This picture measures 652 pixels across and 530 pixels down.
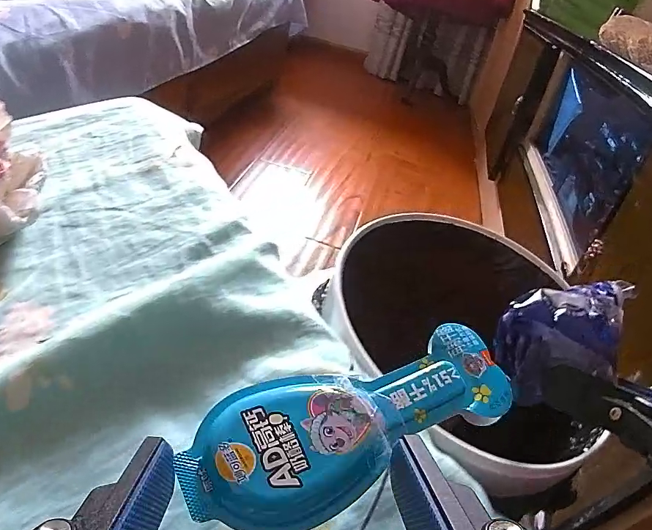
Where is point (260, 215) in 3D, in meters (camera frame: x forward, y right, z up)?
(1.086, -0.157, 0.122)

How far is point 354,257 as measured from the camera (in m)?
0.285

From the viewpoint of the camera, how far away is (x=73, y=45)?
564 mm

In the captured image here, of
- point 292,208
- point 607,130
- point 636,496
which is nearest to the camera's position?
point 636,496

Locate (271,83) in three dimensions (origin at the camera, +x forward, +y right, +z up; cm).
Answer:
(168.3, -19.8, 72.3)

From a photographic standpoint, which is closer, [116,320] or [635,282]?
[116,320]

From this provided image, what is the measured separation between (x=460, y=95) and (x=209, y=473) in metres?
2.434

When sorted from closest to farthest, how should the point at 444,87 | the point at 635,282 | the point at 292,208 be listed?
the point at 635,282
the point at 292,208
the point at 444,87

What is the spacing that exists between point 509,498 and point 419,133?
173.3 cm

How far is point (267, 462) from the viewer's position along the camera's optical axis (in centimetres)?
10.4

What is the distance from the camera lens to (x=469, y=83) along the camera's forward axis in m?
2.187

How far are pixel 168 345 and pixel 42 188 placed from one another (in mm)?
134

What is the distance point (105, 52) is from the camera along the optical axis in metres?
0.646

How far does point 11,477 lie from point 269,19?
150.0cm

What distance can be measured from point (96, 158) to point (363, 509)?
0.859 feet

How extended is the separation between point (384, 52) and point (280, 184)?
1.406m

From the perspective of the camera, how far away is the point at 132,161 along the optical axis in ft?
0.882

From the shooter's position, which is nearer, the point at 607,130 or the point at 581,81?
the point at 607,130

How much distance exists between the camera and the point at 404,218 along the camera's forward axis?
31.9 cm

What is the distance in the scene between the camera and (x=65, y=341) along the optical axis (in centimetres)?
14.7

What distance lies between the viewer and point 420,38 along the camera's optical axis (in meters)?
2.105

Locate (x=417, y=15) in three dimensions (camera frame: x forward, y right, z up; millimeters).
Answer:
(1981, 478, 1252)

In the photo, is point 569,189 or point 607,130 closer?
point 607,130
